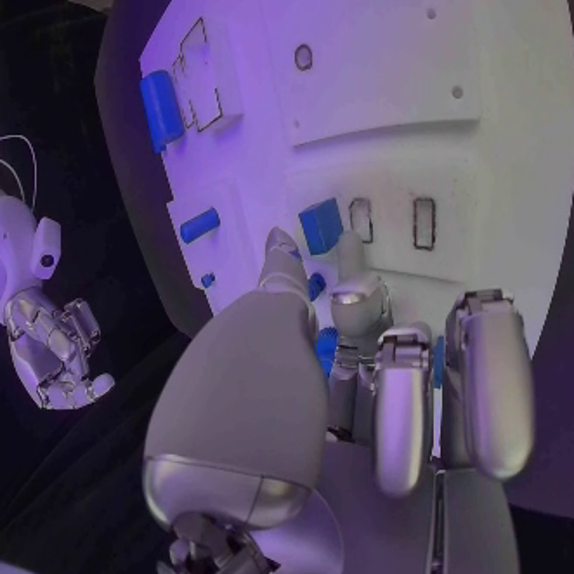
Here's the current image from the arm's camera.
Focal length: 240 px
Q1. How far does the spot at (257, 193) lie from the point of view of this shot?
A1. 181 mm.

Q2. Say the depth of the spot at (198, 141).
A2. 201 mm.

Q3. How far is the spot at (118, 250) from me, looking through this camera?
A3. 796 mm.

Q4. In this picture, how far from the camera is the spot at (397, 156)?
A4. 106 mm.

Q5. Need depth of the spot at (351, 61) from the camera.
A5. 97 mm.

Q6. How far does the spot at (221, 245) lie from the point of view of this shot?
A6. 224 mm.

